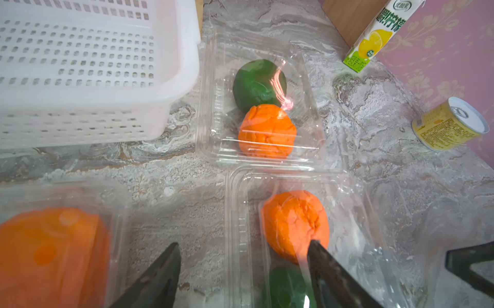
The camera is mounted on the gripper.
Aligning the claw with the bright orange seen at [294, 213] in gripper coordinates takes 0.044 m to the right and 0.028 m down.
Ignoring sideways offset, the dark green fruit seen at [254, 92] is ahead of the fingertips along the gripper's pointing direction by 0.160 m.
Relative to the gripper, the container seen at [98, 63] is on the left.
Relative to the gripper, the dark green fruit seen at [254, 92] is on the right.
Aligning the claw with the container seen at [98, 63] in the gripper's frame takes 0.189 m to the left and 0.082 m up.
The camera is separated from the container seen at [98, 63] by 0.223 m.
